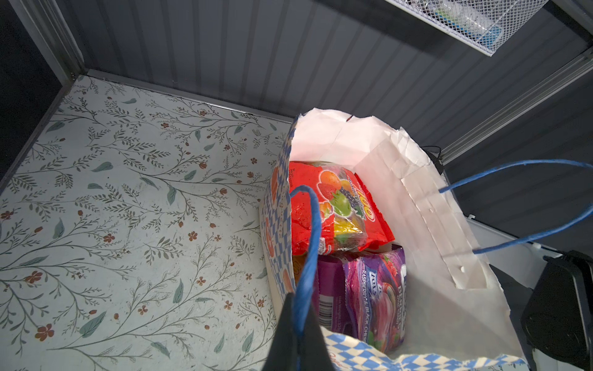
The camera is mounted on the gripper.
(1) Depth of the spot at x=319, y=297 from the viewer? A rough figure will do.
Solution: The z-distance from the camera to the spot at x=319, y=297 is 24cm.
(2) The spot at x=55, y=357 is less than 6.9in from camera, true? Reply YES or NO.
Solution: NO
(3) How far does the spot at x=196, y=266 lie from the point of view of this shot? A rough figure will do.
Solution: The camera sees the spot at x=196, y=266 at a depth of 38cm.
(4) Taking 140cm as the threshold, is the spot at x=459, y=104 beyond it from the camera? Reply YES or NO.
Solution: NO
